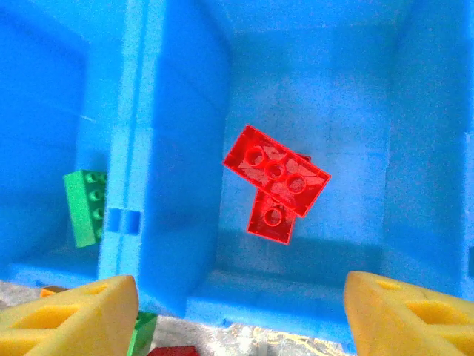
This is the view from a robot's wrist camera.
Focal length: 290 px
Question: Straight-line distance from the fingertips of the gripper to the red lego at pixel [272, 167]: greater than 40 millimetres?
Answer: yep

Question: is the robot hand on the right or left of the green brick at pixel [84, 185] in this shot?
Answer: right

